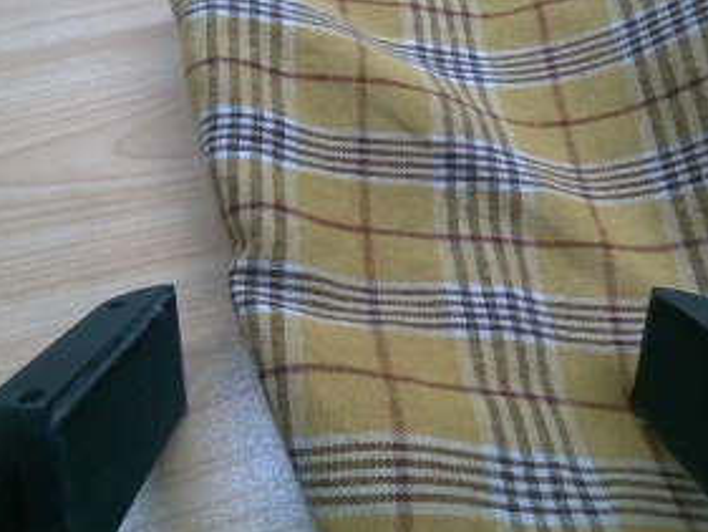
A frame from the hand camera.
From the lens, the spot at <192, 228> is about 12.0 cm away.
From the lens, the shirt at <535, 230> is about 10.8 cm away.
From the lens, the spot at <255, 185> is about 10.0 cm away.
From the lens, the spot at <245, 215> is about 9.7 cm away.
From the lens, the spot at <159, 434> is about 8.3 cm away.
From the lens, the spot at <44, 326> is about 10.8 cm away.
